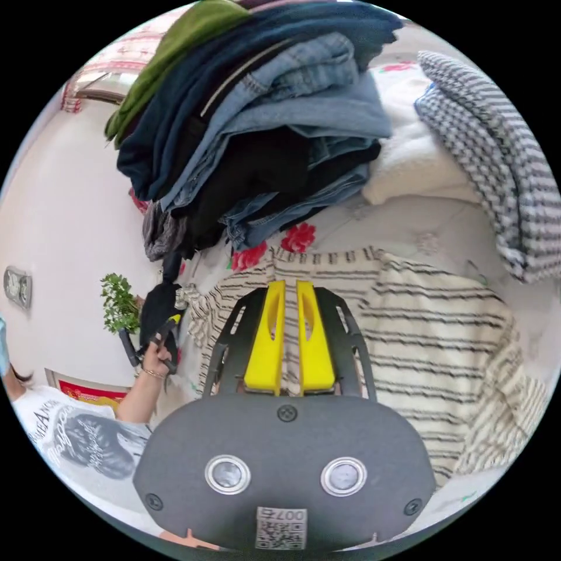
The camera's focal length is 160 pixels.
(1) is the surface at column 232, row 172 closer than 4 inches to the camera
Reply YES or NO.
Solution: NO
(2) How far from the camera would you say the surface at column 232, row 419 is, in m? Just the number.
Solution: 0.041
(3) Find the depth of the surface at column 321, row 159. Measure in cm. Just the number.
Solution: 16.5
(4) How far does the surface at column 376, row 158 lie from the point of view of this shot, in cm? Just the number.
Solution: 15.6
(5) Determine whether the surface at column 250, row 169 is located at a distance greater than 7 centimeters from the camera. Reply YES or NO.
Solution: YES
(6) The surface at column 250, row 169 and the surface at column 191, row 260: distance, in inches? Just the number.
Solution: 24.8
